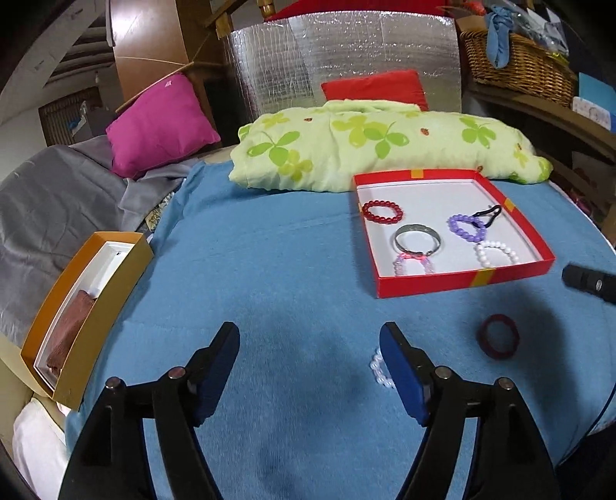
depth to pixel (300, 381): 19.5 cm
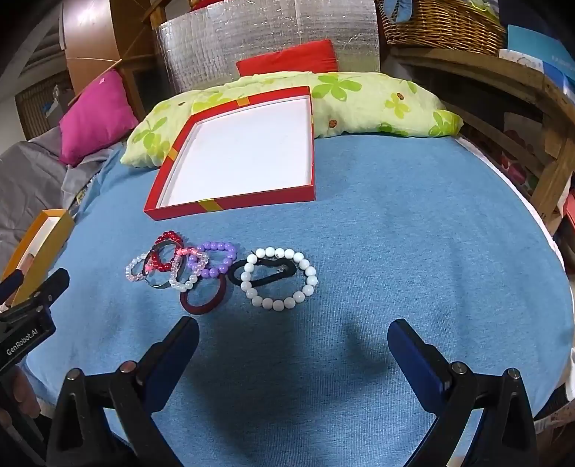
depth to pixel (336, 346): 15.4 cm
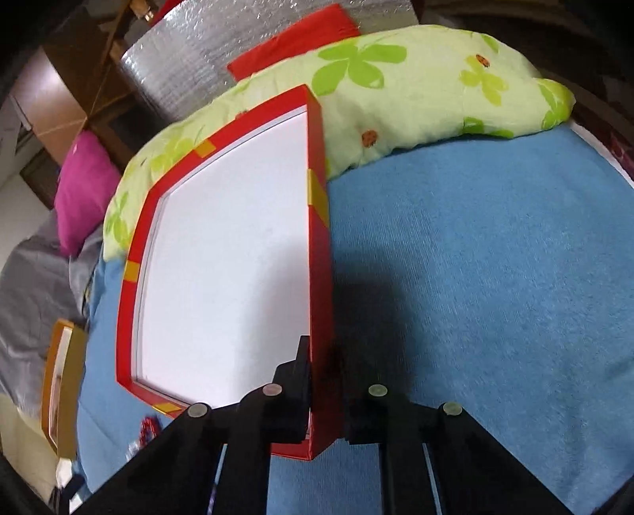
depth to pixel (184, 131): 25.9 cm
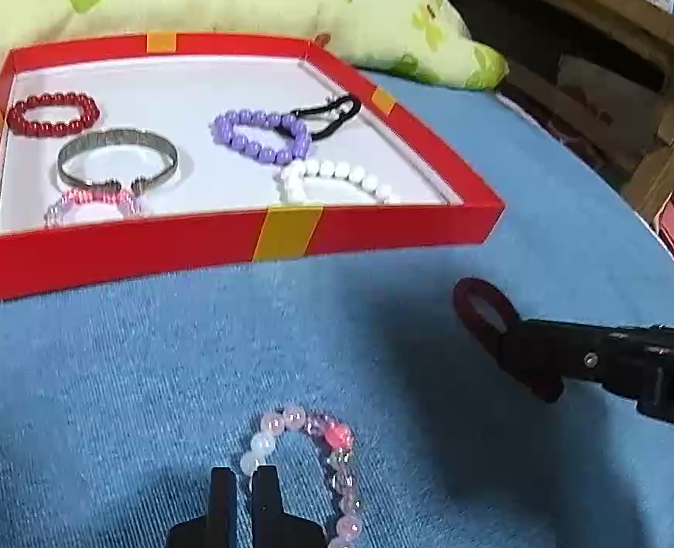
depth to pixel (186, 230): 17.5 cm
